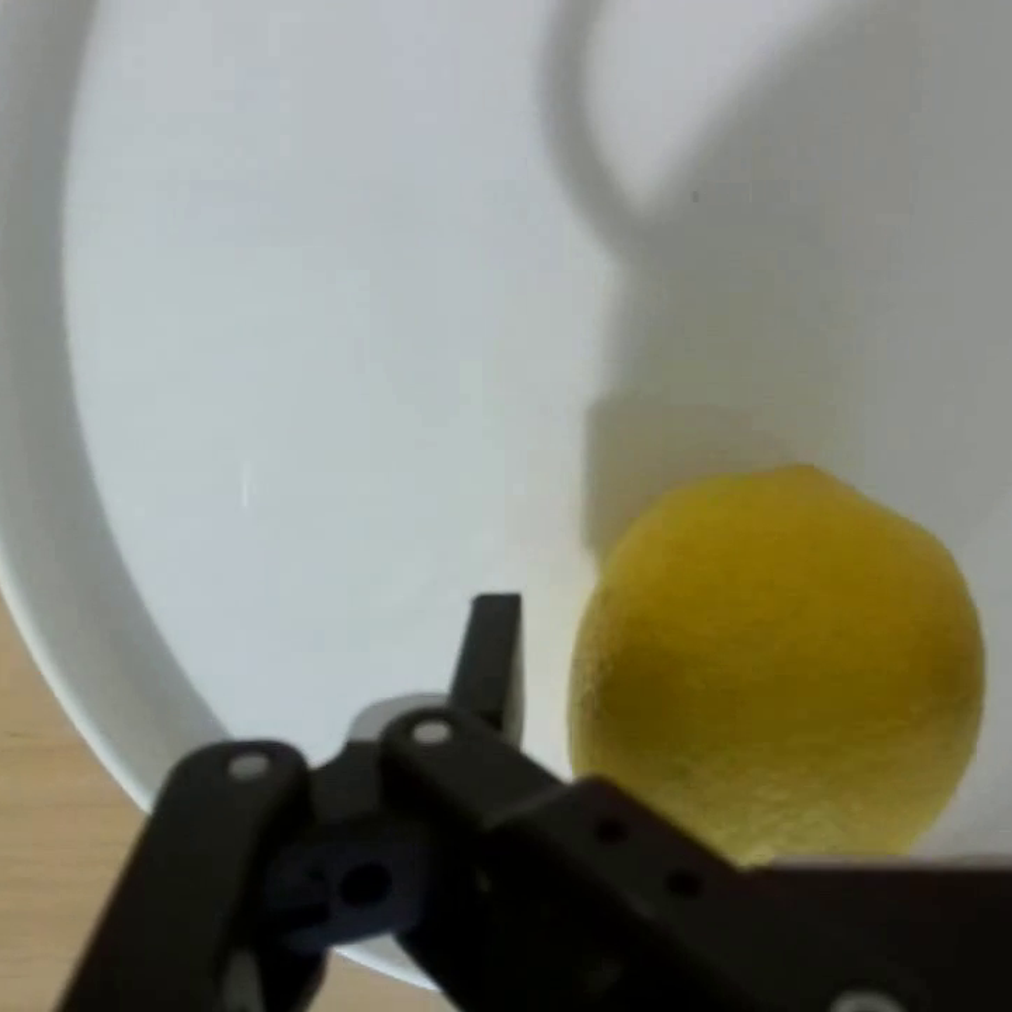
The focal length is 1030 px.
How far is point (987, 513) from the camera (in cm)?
21.4
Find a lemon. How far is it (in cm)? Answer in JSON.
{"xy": [776, 651], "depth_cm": 14.9}
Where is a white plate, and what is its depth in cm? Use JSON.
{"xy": [420, 269], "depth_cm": 16.7}
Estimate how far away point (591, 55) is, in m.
0.161
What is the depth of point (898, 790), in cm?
15.4
